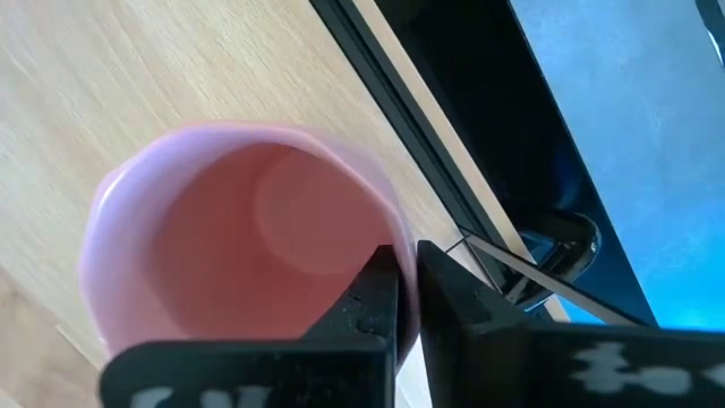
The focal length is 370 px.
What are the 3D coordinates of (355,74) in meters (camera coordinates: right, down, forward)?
(-0.003, -0.066, 0.185)

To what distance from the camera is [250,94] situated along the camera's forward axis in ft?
0.587

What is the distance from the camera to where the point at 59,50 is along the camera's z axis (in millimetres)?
165

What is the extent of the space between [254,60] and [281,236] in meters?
0.087

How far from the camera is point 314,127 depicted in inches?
7.24

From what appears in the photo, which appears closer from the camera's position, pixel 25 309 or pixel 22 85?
pixel 22 85

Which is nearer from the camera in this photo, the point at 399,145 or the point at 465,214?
the point at 399,145

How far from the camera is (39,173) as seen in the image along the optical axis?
17.2cm

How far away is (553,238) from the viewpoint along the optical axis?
241mm

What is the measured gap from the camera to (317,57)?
18.2 centimetres

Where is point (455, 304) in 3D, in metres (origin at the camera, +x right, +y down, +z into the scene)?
(0.018, 0.019, 0.070)

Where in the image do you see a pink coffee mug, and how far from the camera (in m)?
[231, 231], 0.146 m

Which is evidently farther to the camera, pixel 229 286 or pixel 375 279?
pixel 229 286

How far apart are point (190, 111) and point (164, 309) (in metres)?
0.100

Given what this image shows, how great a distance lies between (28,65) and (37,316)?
150 millimetres

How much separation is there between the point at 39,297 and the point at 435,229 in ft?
0.786

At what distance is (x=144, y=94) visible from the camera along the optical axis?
172 millimetres

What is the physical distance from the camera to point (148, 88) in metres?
0.172
